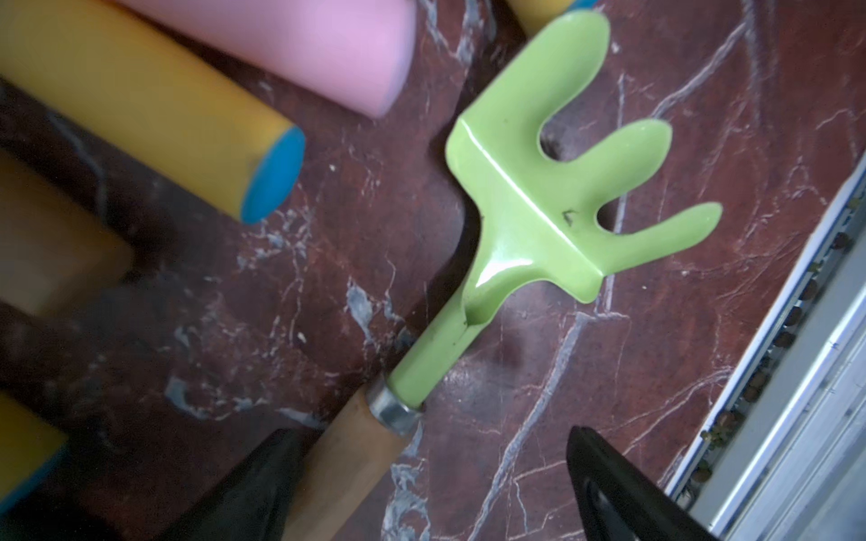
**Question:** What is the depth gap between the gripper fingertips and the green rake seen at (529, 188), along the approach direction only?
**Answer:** 0.027 m.

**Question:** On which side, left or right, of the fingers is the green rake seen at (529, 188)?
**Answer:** Right.

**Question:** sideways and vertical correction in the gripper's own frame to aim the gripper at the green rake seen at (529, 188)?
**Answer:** Right 0.028 m and up 0.068 m.

